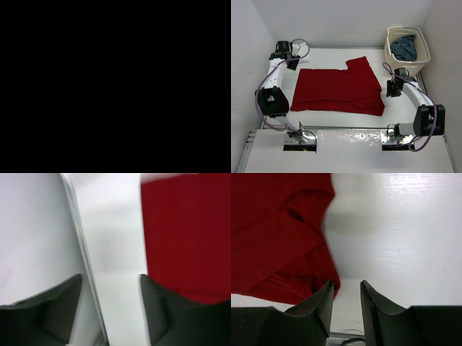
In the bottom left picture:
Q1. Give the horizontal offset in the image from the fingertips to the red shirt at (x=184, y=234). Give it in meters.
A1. Best guess: 0.138 m right.

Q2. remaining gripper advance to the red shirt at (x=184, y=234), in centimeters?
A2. The red shirt at (x=184, y=234) is 13.2 cm ahead.

